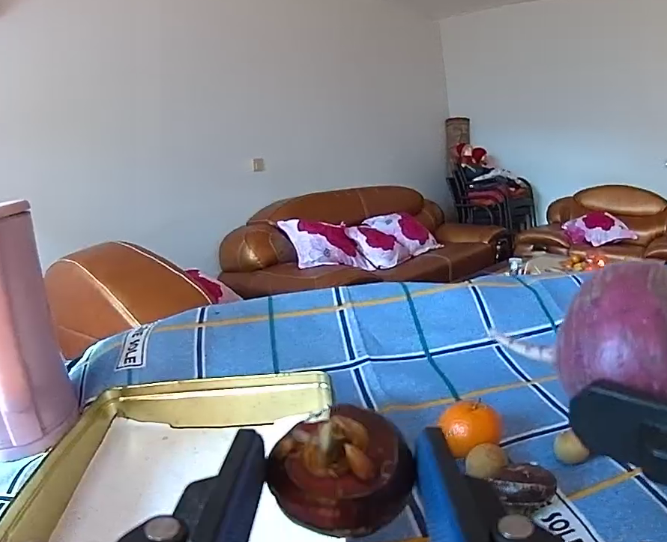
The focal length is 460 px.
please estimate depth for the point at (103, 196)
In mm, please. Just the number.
2280
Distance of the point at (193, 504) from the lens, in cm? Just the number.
8.0
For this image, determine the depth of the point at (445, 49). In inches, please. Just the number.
174.1
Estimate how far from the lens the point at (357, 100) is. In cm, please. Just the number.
361.7
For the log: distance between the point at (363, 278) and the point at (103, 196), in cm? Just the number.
150.4
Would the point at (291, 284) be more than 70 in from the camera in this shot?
yes
